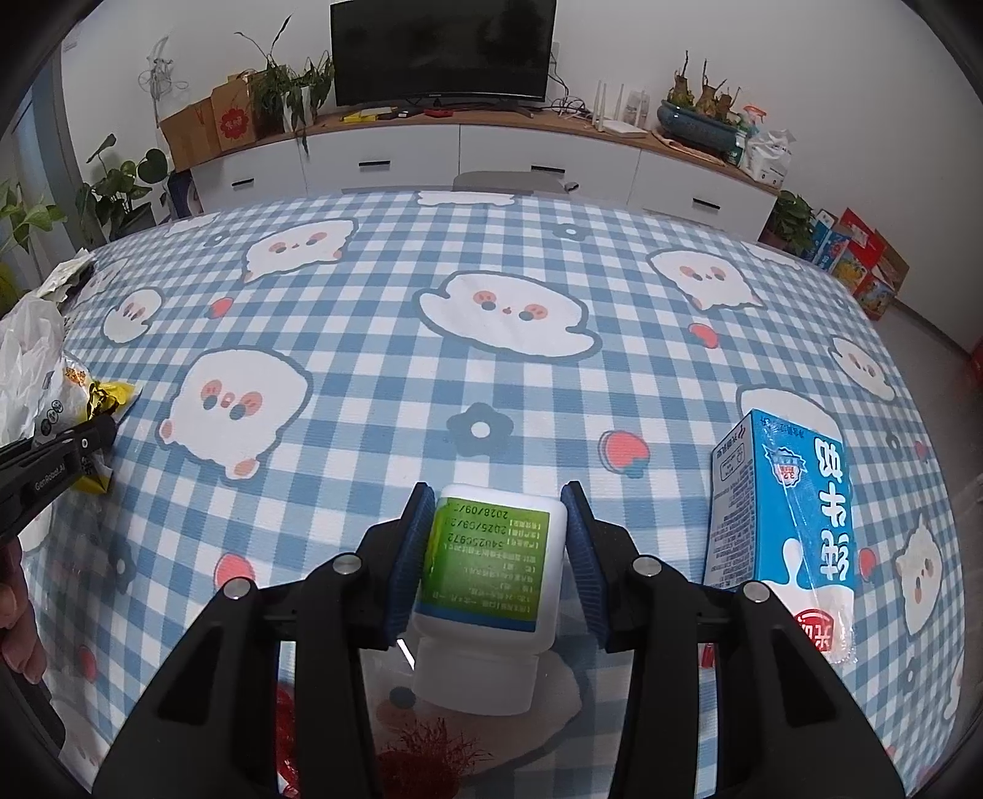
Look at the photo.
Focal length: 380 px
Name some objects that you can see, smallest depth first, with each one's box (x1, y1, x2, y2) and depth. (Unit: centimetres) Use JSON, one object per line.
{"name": "blue milk carton", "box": [704, 409, 855, 663], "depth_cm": 11.2}
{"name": "white plastic bag", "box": [740, 130, 796, 188], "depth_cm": 86.2}
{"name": "blue plant pot", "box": [657, 101, 736, 153], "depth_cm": 90.9}
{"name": "white cabinet", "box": [192, 140, 306, 212], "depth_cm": 101.3}
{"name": "white cabinet", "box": [302, 124, 460, 195], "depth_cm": 102.6}
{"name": "white cabinet", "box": [460, 125, 640, 206], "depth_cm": 103.9}
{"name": "white cabinet", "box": [628, 152, 776, 242], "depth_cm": 104.5}
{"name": "green potted plant", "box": [759, 190, 813, 256], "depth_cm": 107.5}

